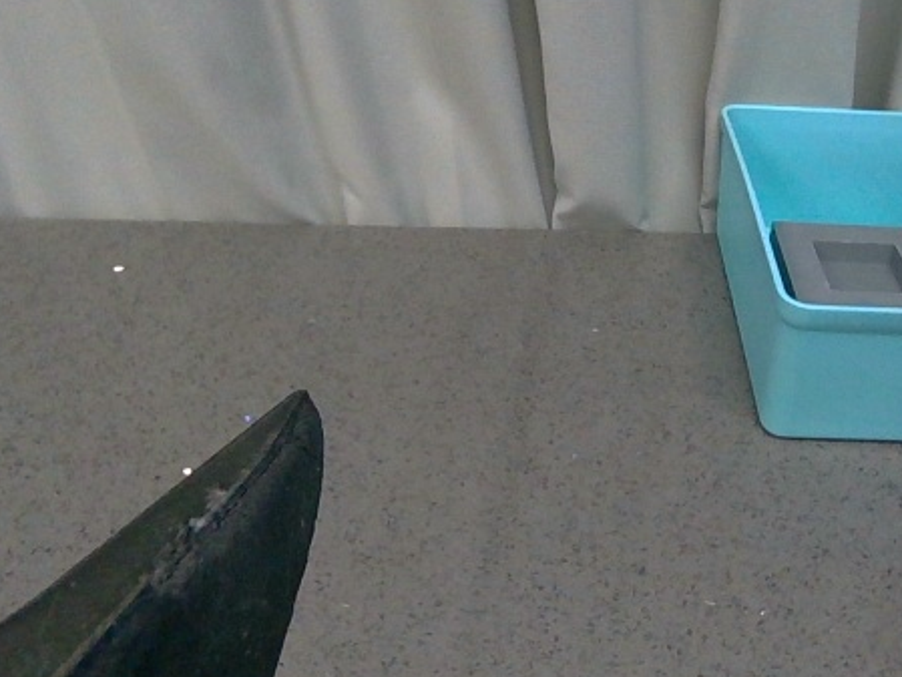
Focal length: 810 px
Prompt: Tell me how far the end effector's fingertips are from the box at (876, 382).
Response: 0.354 m

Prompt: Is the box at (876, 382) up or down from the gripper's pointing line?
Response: down

